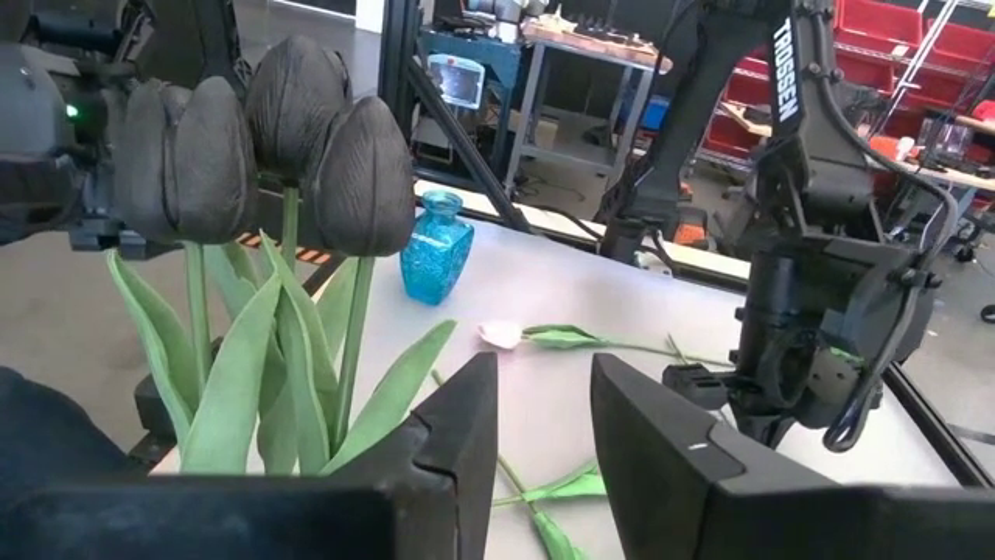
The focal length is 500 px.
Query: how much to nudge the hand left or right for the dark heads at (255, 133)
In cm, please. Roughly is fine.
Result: Maybe 9 centimetres to the left.
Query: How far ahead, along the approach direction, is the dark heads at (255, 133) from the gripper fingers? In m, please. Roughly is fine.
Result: Roughly 0.06 metres.
